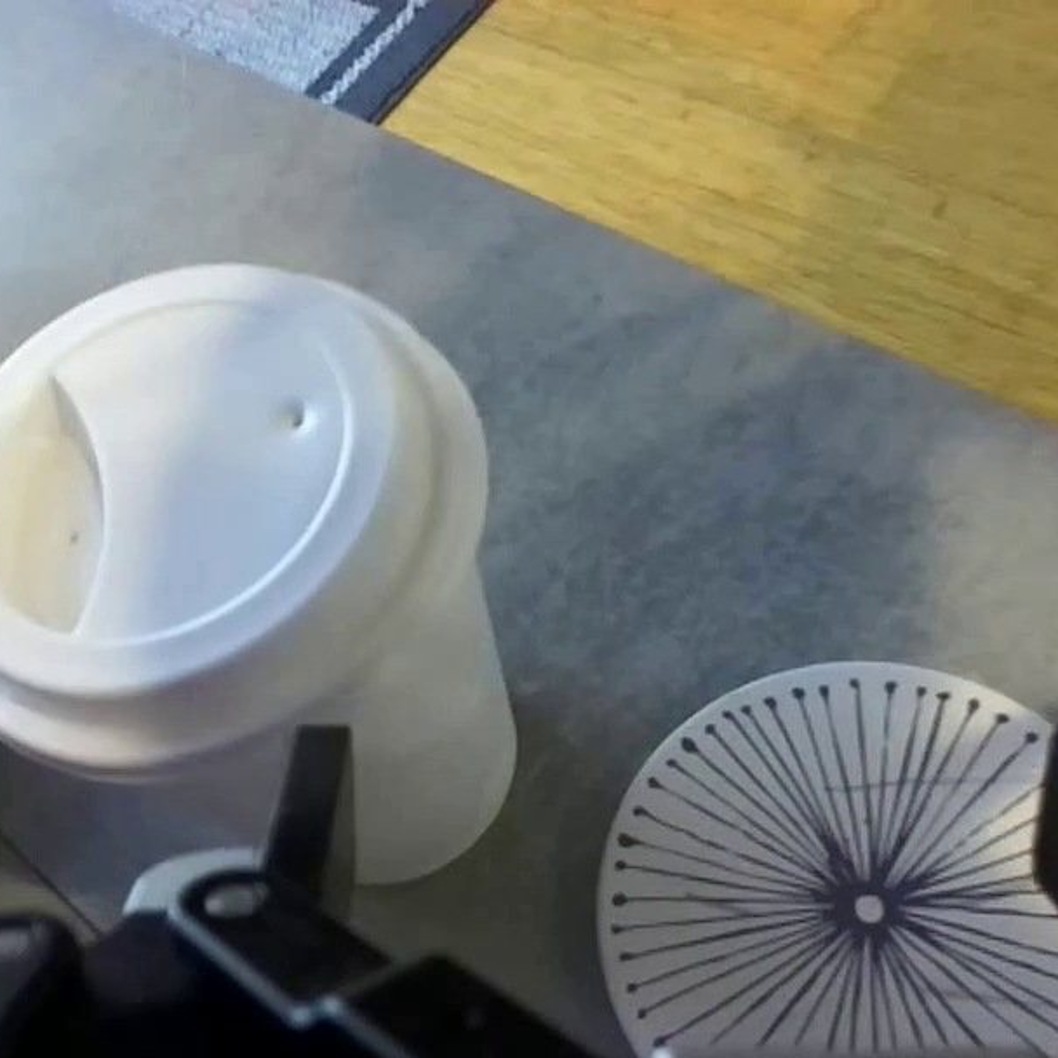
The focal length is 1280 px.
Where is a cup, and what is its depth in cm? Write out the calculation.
Location: (204, 589)
Edges: (163, 784), (350, 289)
Size in the image = √((350 - 163)² + (784 - 289)²) = 529 px
Real size ≈ 7.9 cm
Depth = focal length · real size / size in the image = 1280 · 7.9 / 529 = 19.1 cm
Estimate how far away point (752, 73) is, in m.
1.433
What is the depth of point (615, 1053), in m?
0.246
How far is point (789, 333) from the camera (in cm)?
31.4
